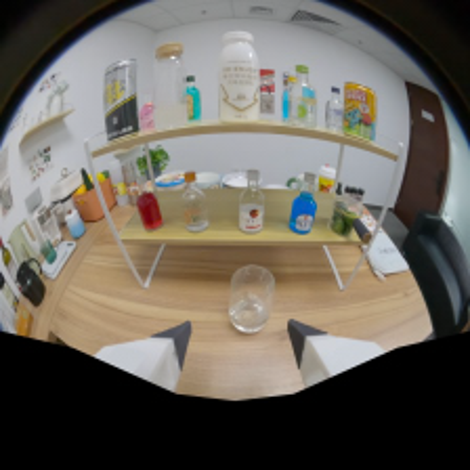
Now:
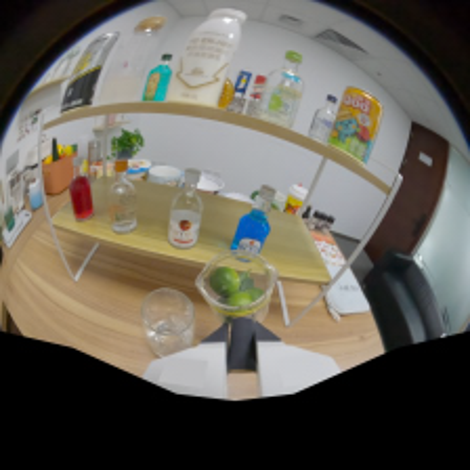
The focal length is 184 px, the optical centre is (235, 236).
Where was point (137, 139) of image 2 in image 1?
[161, 155]
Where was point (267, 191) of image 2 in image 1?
[308, 177]
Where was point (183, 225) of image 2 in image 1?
[253, 213]
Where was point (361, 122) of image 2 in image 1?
[363, 111]
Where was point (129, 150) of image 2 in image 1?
[156, 166]
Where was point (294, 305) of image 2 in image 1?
[343, 272]
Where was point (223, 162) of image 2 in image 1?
[248, 158]
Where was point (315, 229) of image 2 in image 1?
[350, 203]
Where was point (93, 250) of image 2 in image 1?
[157, 258]
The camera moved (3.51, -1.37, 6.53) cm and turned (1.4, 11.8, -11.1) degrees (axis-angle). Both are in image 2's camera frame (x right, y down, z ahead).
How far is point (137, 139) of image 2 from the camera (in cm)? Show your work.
Match in image 1: (161, 155)
Lens distortion: too large to triangulate
Depth by eye ≈ 111.1 cm
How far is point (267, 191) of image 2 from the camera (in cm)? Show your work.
Match in image 1: (308, 177)
Lens distortion: too large to triangulate
Depth by eye ≈ 19.6 cm
